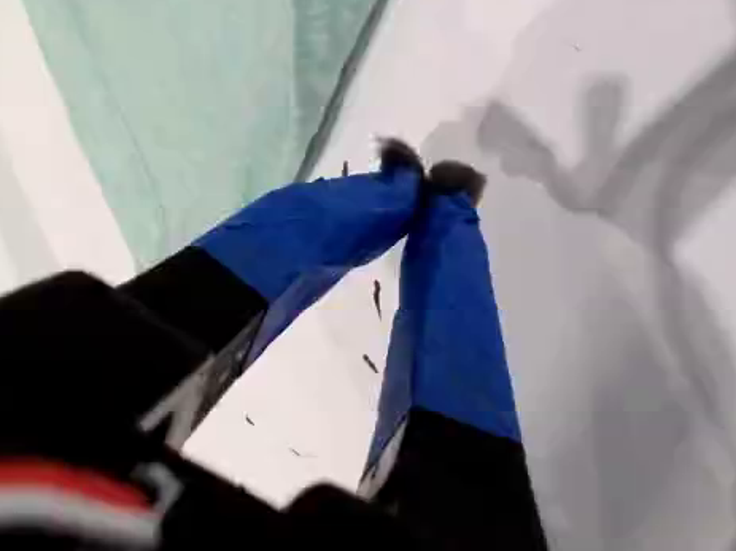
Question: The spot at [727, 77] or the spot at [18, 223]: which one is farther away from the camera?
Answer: The spot at [18, 223].

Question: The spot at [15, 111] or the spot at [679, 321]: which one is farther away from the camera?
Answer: The spot at [15, 111].

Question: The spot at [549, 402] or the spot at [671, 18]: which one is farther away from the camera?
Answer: The spot at [549, 402].

